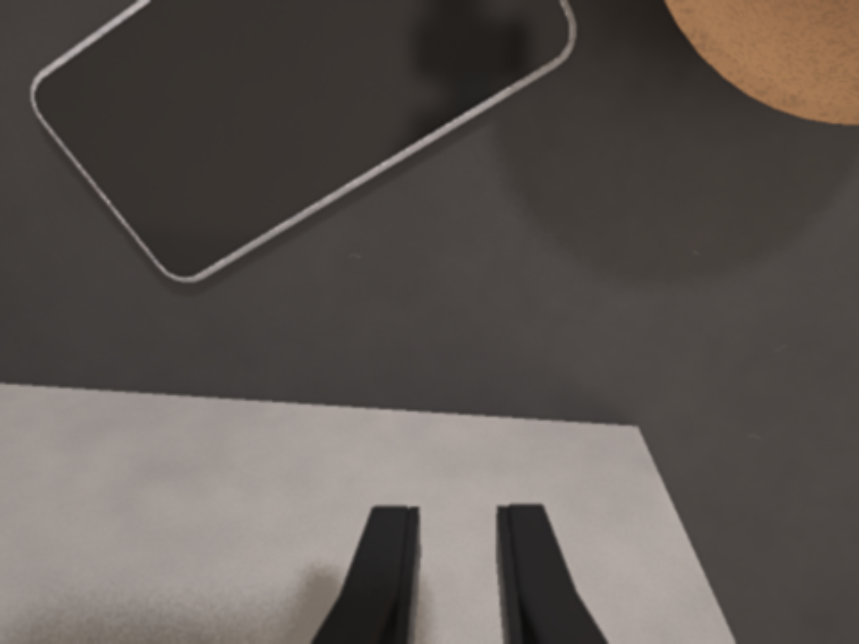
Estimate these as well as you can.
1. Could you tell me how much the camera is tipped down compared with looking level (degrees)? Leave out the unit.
67
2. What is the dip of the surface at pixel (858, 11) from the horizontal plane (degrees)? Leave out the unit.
59
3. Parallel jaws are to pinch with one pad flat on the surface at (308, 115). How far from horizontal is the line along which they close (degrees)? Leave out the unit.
90
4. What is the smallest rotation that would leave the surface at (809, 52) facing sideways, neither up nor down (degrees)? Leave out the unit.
30
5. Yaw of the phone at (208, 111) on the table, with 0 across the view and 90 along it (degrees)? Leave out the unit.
31
